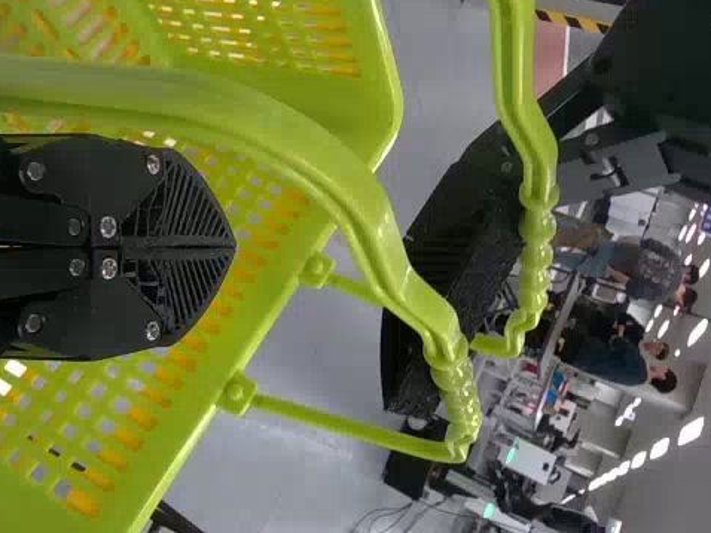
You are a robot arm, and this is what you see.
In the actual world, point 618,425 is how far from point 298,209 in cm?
Around 962.2 cm.

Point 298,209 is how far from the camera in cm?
Roughly 38.4 cm.

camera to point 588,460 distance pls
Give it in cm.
877.1 cm, roughly.

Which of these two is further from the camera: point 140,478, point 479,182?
Looks like point 140,478.

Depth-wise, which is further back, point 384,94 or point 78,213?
Point 384,94.

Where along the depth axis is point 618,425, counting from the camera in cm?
About 874.7 cm.

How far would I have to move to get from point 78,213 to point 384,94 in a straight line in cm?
Somewhere around 26.0 cm.

